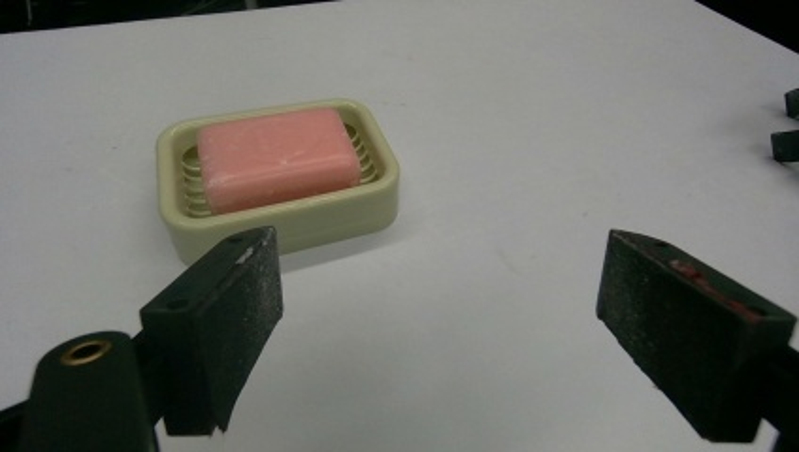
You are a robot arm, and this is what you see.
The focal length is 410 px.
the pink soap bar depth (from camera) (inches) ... 8.0
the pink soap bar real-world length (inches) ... 2.9
